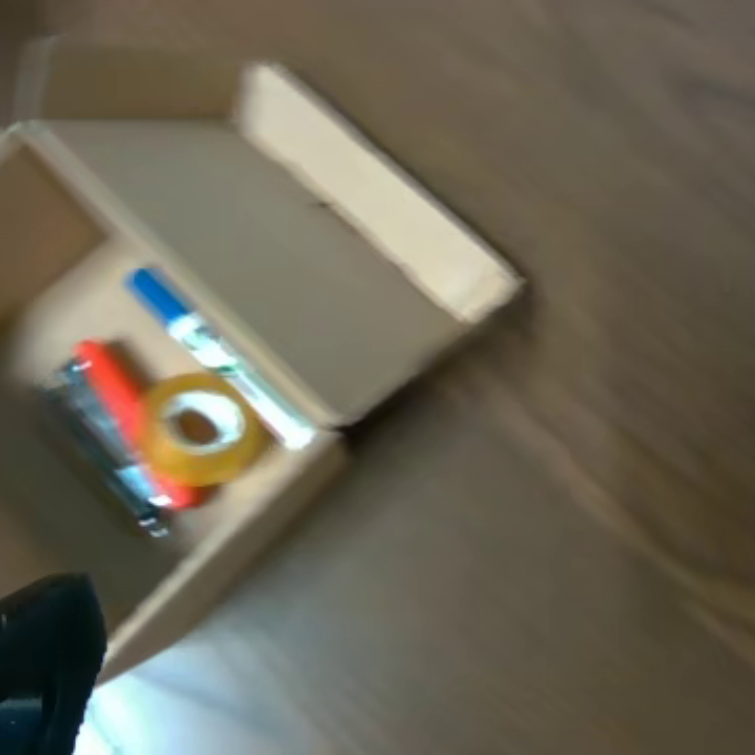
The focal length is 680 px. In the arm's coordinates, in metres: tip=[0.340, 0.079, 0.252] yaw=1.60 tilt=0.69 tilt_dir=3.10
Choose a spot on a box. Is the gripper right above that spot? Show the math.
Box: pixel (177, 164)
Where the gripper would land: (401, 575)
Error right in the image ≈ -0.114 m
Error up in the image ≈ 0.195 m
Image right, in the arm's axes = (cos(yaw), sin(yaw)) = (cos(1.60), sin(1.60)) = (-0.029, 1.000)
Image up, in the arm's axes = (-sin(yaw), cos(yaw)) = (-1.000, -0.029)
Move = error right × image right + error up × image up = -0.114 × (-0.029, 1.000) + 0.195 × (-1.000, -0.029) = (-0.192, -0.120) m
Goal = tip + move = (0.340, 0.079) + (-0.192, -0.120) = (0.148, -0.041) m
Distance to move = √((-0.192)² + (-0.120)²) = 0.226 m
Lined up (within 0.02 m)? 0.226 ≥ 0.02, so no
